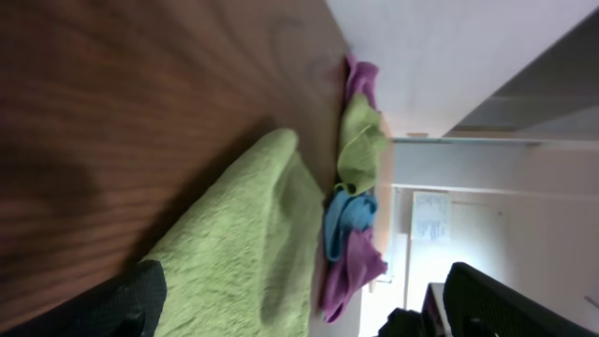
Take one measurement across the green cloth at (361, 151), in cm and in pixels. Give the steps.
Real size ~ 16.7 cm
Edges: (358, 193), (367, 99)
Size in pixels = sqrt((367 - 358)**2 + (193 - 99)**2) = 94 px
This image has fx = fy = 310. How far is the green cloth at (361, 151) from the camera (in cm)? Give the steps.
Depth = focal length * real size / size in pixels = 310 * 16.7 / 94 = 55.1 cm
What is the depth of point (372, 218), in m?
0.60
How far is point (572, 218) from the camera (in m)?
3.02
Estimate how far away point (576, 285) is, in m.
3.11
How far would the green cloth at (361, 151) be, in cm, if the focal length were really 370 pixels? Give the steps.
Depth = focal length * real size / size in pixels = 370 * 16.7 / 94 = 65.7 cm
